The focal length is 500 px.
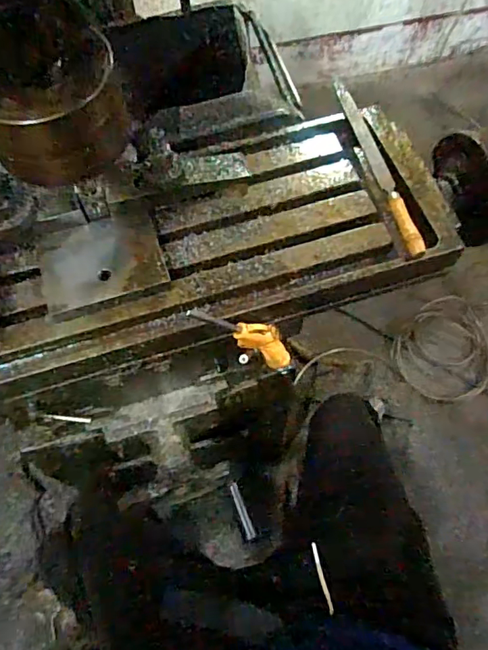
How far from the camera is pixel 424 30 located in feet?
6.101

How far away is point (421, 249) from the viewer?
0.545 metres

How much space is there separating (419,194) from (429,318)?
0.900 meters

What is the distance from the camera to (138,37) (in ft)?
2.368

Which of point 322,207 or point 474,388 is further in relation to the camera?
point 474,388

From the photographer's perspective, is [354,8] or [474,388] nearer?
[474,388]

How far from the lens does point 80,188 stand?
21.08 inches

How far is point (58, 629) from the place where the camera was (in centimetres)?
96.9

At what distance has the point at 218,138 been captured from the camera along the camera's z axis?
629 mm

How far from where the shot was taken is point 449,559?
120.2 centimetres

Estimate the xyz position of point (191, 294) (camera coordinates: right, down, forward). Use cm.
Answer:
(-5.7, -3.3, 54.1)

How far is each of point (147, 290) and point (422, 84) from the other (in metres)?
1.962

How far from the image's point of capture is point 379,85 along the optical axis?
1.984 m

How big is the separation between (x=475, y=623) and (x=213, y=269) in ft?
3.602

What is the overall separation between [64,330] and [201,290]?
14.9 centimetres

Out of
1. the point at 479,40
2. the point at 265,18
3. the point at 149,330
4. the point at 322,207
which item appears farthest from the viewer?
the point at 479,40

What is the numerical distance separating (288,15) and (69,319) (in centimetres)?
157.5

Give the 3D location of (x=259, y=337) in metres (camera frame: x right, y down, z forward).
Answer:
(0.017, 0.014, 0.545)

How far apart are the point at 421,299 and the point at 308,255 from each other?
3.219ft

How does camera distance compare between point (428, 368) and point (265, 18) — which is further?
point (265, 18)

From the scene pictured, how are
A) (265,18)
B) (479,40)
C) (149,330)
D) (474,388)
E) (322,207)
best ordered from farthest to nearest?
1. (479,40)
2. (265,18)
3. (474,388)
4. (322,207)
5. (149,330)

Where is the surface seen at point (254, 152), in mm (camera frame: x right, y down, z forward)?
(13, -219, 632)

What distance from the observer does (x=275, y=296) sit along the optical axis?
540mm
